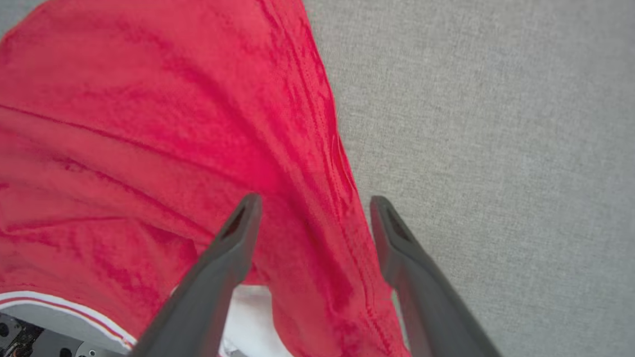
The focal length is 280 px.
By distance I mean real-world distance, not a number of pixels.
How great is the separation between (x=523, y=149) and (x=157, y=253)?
0.256 m

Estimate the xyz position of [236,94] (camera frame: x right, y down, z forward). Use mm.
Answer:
(-52, -53, 172)

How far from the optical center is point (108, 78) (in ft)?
0.570

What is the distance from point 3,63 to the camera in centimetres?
17.1

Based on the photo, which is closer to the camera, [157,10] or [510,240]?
[157,10]

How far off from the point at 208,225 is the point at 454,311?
147 mm

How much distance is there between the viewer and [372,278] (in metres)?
0.175

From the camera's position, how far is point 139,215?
0.572 ft

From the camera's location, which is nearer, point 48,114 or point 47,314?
point 48,114

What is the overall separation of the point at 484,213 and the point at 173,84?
223mm

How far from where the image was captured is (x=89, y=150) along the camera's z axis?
0.170 m

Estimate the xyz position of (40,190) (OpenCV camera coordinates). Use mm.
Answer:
(-192, 9, 176)

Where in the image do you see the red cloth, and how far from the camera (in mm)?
[113, 143], 173 mm

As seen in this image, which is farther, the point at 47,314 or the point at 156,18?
the point at 47,314

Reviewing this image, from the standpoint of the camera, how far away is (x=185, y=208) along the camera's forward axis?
0.564 feet

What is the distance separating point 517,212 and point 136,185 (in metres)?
0.252

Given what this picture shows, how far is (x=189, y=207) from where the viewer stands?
0.565ft

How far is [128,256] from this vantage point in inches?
7.16
